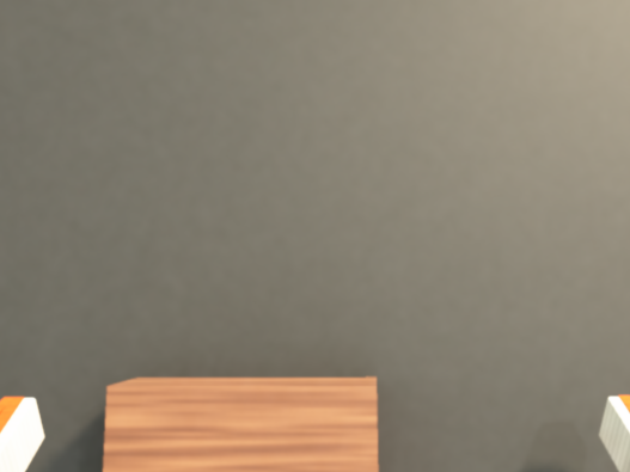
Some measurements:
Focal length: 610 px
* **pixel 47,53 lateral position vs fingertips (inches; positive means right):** -3
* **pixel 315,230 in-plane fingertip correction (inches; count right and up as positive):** (+0, +1)
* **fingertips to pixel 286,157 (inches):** 2
